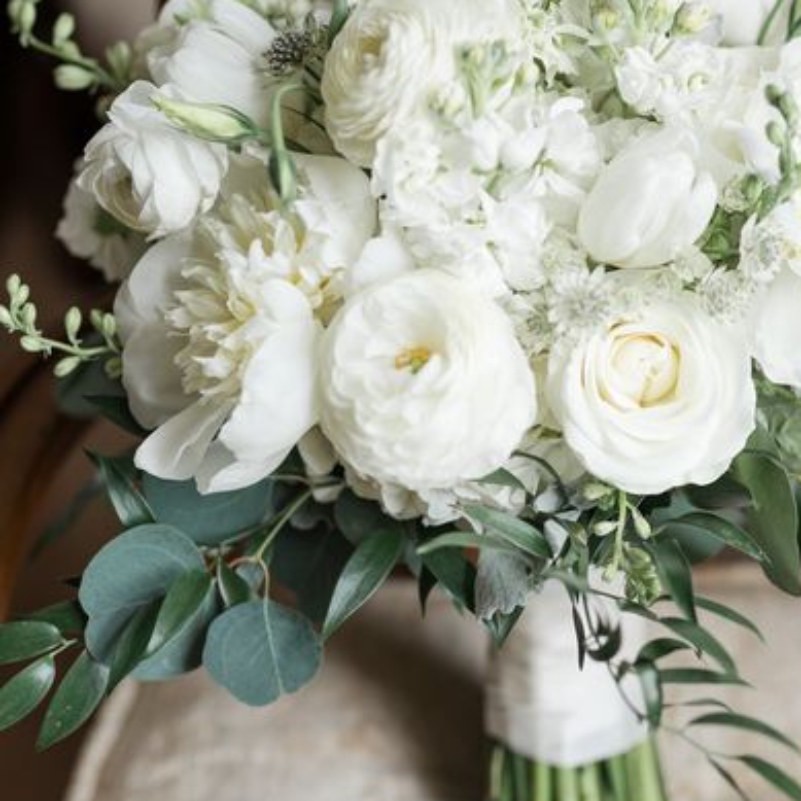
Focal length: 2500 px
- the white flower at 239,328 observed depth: 0.89 m
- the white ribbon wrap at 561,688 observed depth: 1.05 m
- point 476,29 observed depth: 0.88 m
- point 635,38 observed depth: 0.90 m
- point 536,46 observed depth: 0.90 m
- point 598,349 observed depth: 0.89 m
